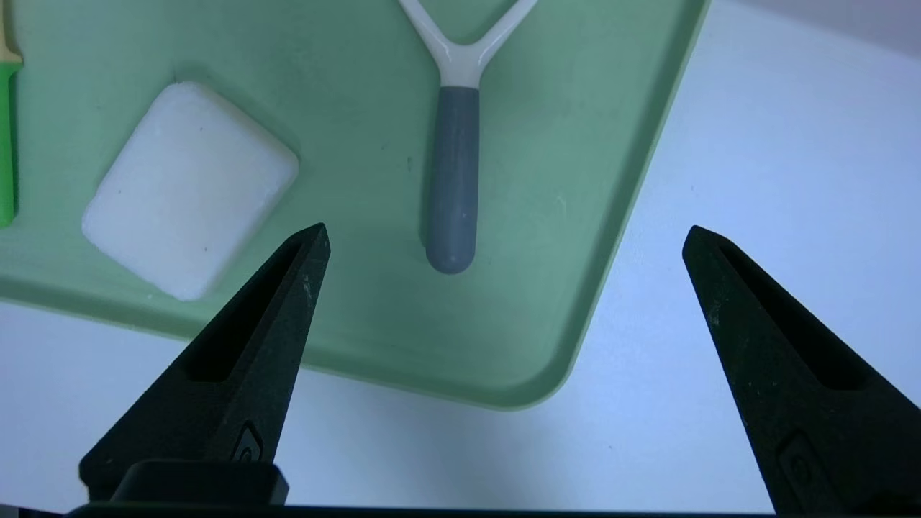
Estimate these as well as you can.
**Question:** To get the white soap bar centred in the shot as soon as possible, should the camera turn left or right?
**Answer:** left

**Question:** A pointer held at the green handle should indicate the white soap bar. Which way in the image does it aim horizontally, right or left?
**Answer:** right

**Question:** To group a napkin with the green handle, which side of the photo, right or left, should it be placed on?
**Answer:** left

